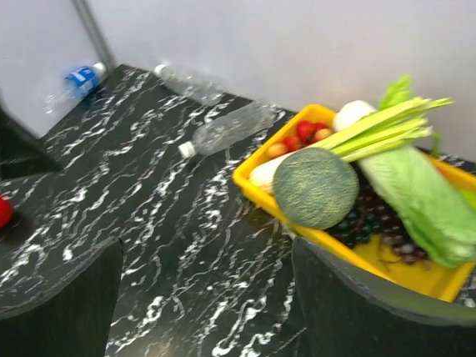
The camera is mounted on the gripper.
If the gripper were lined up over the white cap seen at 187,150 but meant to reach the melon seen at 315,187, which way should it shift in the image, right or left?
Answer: right
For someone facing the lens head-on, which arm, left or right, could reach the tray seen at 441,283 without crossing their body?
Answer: left
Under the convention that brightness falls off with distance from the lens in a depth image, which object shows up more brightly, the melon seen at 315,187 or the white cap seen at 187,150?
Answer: the melon
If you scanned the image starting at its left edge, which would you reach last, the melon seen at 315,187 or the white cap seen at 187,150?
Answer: the melon
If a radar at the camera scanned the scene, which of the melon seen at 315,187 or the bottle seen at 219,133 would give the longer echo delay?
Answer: the bottle
